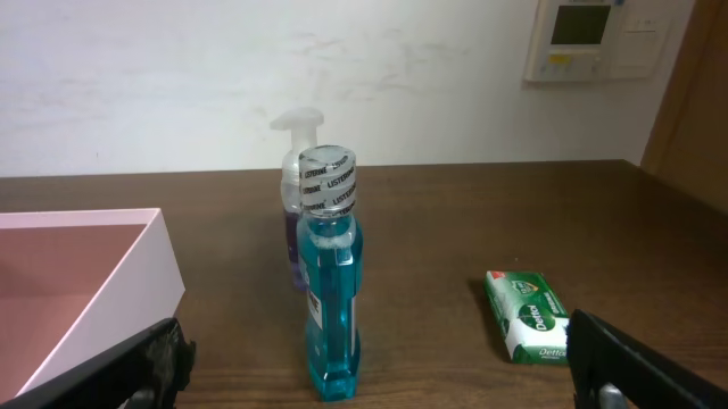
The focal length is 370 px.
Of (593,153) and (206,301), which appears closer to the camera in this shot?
(206,301)

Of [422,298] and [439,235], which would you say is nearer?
[422,298]

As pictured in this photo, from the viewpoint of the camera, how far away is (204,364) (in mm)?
286

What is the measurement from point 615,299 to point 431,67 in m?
0.402

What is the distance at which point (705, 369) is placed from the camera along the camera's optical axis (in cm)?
28.8

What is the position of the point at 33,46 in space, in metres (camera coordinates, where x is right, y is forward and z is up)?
(-0.454, 0.508, 0.218)

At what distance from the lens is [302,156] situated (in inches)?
7.87

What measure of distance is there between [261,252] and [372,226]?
0.458 ft

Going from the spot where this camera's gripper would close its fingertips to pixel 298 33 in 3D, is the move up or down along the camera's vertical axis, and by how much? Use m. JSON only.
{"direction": "up", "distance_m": 0.282}

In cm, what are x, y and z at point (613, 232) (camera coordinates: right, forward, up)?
(32.1, 46.4, -3.7)

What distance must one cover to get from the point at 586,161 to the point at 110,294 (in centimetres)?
74.1

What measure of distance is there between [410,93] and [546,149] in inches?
11.12

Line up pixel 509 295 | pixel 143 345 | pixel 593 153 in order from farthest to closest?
pixel 593 153, pixel 509 295, pixel 143 345

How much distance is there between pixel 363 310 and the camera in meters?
0.338

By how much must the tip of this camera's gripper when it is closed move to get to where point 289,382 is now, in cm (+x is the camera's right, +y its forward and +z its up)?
(-5.3, 17.9, -9.9)

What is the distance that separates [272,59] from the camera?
547 mm

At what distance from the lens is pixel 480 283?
14.76 inches

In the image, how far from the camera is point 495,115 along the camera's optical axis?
62.8cm

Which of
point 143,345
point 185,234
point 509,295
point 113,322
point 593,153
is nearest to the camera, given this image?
point 143,345

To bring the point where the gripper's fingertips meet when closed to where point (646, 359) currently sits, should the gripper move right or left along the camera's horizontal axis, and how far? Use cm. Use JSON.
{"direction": "right", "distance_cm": 5.1}

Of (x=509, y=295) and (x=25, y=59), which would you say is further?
(x=25, y=59)

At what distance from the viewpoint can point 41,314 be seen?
0.328 metres

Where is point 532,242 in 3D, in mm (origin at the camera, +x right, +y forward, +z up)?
(207, 442, -47)

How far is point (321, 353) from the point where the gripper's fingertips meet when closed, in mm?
165

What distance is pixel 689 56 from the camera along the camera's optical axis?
0.602 metres

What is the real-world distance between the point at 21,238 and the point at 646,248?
64.2cm
